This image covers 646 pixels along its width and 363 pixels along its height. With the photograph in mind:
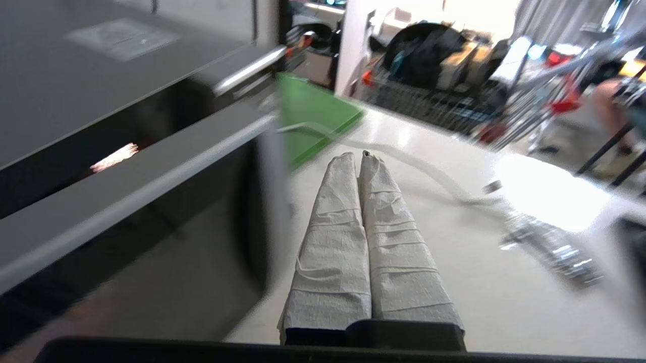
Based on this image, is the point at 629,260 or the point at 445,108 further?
the point at 445,108

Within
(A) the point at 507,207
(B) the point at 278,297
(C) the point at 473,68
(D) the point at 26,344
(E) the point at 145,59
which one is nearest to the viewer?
(D) the point at 26,344

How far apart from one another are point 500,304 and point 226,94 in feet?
1.481

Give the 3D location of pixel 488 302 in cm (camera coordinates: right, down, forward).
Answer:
(23.2, 16.9, 45.5)

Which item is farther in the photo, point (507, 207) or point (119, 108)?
point (507, 207)

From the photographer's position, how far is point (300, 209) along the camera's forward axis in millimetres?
555

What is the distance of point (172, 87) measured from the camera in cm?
24.9

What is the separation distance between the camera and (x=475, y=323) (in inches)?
16.88

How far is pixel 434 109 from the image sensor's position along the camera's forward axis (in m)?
1.225

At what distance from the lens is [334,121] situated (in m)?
0.745

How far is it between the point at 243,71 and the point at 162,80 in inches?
2.49

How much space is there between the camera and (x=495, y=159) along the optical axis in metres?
0.706

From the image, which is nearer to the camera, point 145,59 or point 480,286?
point 145,59

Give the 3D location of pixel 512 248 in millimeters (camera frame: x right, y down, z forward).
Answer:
(309, 108, 530)

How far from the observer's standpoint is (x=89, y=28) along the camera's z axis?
334 millimetres

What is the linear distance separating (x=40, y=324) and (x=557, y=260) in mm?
636

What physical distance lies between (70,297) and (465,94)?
3.993ft

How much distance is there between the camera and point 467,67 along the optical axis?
1.127 metres

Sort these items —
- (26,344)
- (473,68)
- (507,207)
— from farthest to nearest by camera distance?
(473,68)
(507,207)
(26,344)

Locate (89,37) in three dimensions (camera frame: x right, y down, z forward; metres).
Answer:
(-0.229, -0.142, 0.314)

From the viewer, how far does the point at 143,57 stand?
28.3 cm

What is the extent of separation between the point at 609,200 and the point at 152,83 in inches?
31.84
